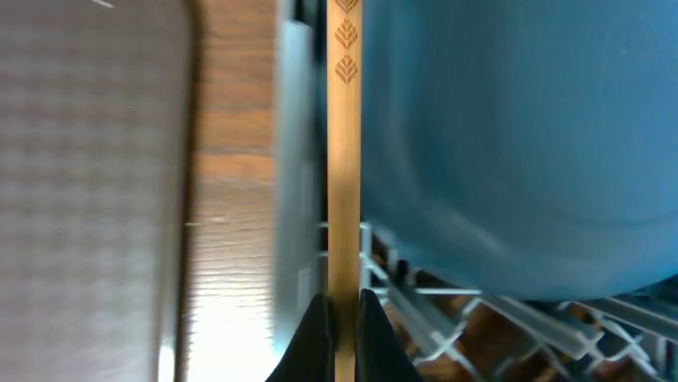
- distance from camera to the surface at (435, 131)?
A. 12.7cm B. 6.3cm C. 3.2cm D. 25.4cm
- A
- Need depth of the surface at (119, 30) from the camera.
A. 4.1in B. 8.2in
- B
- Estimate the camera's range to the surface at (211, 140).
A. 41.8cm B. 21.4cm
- B
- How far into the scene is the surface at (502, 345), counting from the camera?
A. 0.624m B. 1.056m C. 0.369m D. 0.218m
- D
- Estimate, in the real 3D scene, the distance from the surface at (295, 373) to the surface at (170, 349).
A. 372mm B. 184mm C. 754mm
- B
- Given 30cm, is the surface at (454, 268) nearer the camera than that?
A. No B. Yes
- B
